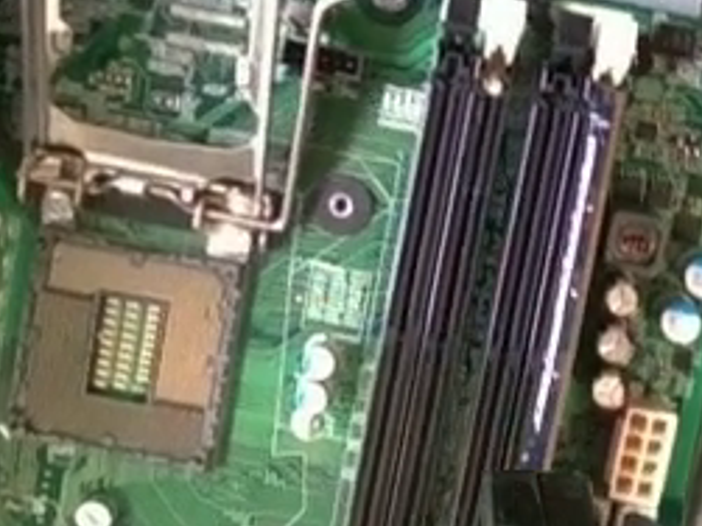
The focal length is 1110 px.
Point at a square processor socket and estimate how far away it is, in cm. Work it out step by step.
Pixel: (132, 328)
Endpoints: (31, 337), (231, 365)
Size in the image = √((231 - 31)² + (365 - 337)²) = 202 px
Physical size ≈ 4.1 cm
Distance from the camera = focal length × physical size / size in the image = 1110 × 4.1 / 202 = 22.5 cm
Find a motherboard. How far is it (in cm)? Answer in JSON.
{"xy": [82, 258], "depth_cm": 22.0}
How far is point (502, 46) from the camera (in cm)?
20.5
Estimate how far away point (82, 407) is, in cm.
22.4
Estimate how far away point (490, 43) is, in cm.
20.3
